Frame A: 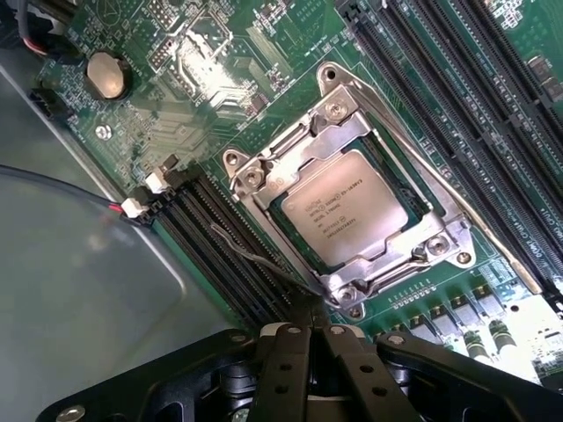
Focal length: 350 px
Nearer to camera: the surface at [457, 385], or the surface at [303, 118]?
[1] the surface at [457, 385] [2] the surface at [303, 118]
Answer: 1
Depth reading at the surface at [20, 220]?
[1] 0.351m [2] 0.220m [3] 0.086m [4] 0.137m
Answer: 4
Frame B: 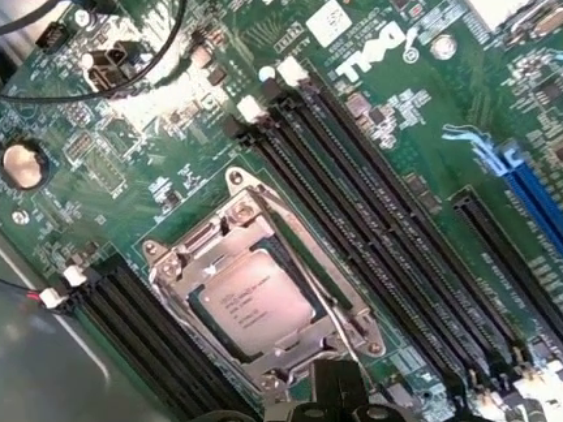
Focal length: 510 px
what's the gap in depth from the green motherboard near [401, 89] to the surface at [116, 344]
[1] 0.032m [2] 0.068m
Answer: 2
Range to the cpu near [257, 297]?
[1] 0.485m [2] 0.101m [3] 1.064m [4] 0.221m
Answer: 4
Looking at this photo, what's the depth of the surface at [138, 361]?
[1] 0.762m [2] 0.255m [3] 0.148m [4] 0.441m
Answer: 2
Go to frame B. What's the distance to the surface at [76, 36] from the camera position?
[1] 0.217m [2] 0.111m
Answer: 1
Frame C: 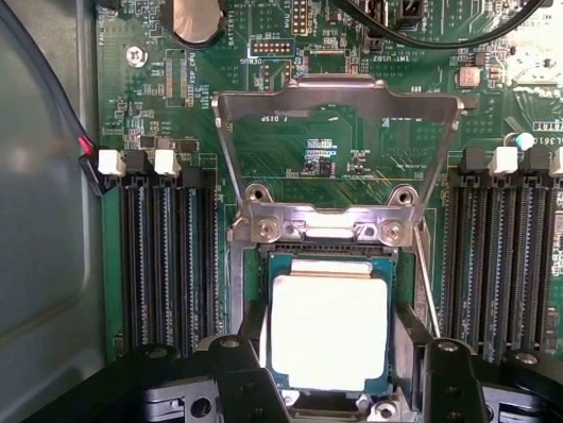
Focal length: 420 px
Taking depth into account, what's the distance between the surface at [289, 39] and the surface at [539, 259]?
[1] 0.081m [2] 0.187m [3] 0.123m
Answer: 3
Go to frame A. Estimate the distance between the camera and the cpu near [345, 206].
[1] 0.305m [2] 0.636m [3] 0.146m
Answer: 3
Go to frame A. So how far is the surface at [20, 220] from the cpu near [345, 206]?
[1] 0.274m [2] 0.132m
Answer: 2
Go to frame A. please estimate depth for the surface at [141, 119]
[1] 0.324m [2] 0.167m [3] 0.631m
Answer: 2
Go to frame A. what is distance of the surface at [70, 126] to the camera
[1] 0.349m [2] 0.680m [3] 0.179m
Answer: 3
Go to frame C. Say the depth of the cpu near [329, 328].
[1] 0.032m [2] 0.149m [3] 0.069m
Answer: 2
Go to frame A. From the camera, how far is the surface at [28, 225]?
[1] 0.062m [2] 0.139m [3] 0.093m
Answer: 2
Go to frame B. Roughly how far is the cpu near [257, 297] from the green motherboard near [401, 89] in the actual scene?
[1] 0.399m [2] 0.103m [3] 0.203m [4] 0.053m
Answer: 2
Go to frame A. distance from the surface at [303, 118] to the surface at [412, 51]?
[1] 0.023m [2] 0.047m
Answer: 2
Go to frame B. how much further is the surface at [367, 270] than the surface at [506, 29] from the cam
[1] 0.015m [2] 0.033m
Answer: 2
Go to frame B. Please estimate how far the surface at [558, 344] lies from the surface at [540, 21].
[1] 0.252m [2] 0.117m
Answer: 2
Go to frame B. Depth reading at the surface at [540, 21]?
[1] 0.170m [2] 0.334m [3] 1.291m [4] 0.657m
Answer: 1
